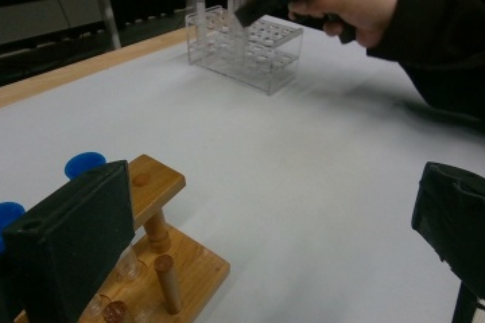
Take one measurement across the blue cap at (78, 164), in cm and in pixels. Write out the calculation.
Real span ≈ 1.5 cm
Endpoints: (64, 171), (100, 155)
Span in pixels = √((100 − 64)² + (171 − 155)²) = 39 px
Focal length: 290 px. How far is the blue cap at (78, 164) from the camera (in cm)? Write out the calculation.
Distance = focal length × real span ÷ span in pixels = 290 × 1.5 ÷ 39 = 11.2 cm
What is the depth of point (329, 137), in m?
0.347
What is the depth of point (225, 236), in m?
0.242
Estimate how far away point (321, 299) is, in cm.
20.8
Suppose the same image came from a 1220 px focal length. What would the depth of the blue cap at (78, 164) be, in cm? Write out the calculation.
Distance = focal length × real span ÷ span in pixels = 1220 × 1.5 ÷ 39 = 46.9 cm
